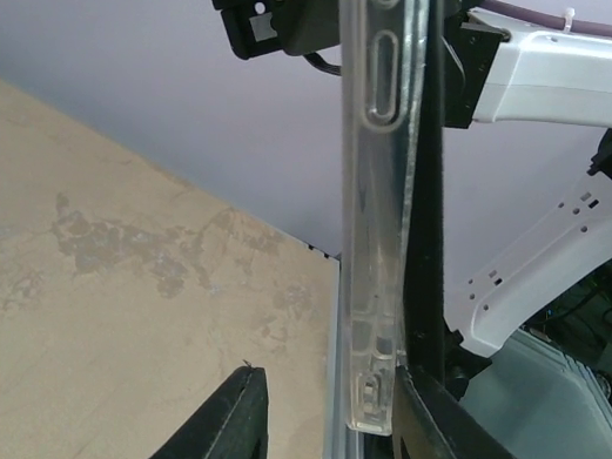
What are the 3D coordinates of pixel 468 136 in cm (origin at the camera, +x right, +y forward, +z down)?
(24.6, 68.6, -14.1)

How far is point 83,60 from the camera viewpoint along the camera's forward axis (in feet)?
2.173

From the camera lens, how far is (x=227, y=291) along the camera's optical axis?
544 mm

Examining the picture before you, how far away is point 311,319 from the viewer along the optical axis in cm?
58.7

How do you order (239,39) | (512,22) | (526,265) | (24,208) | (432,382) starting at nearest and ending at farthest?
(432,382)
(239,39)
(512,22)
(526,265)
(24,208)

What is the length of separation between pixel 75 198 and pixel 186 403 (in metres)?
0.270

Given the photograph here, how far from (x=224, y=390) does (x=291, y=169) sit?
66.3 centimetres

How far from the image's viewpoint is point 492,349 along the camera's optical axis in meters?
0.434

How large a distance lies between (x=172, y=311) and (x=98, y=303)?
72 millimetres

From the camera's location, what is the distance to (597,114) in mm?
294

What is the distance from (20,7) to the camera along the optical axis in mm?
633

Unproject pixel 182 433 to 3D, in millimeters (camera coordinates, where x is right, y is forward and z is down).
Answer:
(-17, 65, 29)

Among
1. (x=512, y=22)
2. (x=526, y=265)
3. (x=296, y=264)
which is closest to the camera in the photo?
(x=512, y=22)

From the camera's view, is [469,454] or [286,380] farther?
[286,380]

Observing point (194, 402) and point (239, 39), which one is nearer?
point (239, 39)

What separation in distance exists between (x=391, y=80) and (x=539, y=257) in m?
0.382

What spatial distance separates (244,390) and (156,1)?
25.93 inches

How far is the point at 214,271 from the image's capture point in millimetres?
556

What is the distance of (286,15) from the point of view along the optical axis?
0.135m

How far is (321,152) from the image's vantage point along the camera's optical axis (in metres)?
0.713

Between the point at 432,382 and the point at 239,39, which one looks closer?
the point at 432,382

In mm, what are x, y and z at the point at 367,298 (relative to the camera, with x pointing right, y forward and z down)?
(12, 93, 14)

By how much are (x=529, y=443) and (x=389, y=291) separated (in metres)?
0.687
